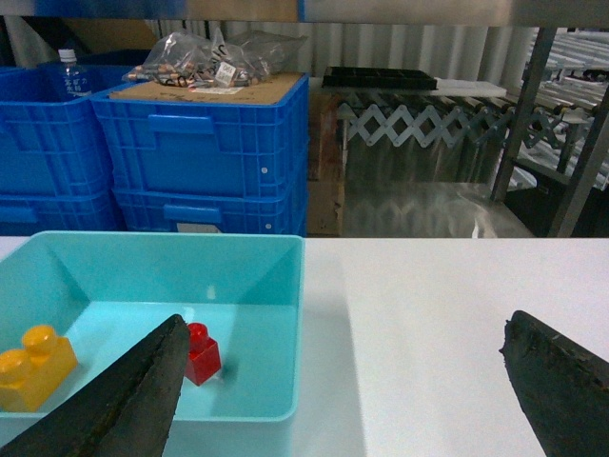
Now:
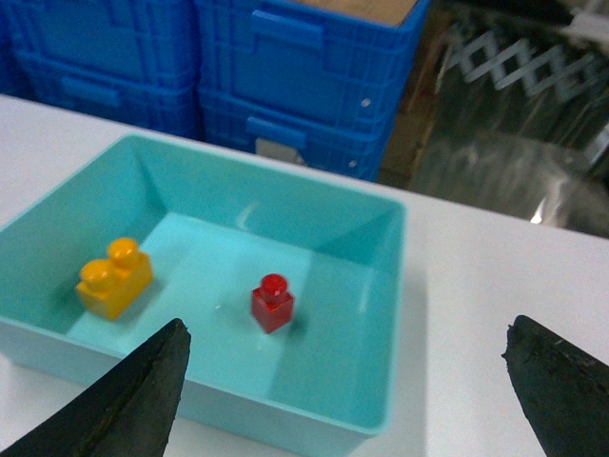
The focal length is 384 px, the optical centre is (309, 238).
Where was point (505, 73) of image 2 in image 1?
[398, 133]
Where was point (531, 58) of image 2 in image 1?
[414, 118]
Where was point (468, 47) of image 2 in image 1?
[360, 119]
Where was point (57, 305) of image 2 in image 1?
out of view
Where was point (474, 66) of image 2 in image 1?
[370, 132]
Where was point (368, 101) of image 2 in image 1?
[266, 168]
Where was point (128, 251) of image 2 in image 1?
[45, 337]
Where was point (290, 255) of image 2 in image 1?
[216, 312]
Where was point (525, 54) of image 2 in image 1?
[408, 116]
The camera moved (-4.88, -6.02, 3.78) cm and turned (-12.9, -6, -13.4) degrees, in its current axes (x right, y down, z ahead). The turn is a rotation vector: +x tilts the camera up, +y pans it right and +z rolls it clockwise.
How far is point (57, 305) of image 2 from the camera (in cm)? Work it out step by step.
Match in image 1: out of view, so can't triangulate
Estimated depth ≈ 36.3 cm
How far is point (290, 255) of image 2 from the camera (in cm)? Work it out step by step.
Match in image 1: (216, 312)
Lens distortion: small
Corrected for the turn = (216, 312) rotated by (12.9, 6, 13.4) degrees = (254, 207)
Disparity in y = 207 − 255 = -48 px
Pixels from centre = 207 − 238 = -31 px
Depth = (focal length × move down − pixels from centre × move ahead) ÷ disparity = (384 × (-6.02) − (-31) × 3.78) ÷ (-48) = (-2311.68 − (-117.18)) ÷ (-48) = -2194.5 ÷ (-48) = 45.7 cm
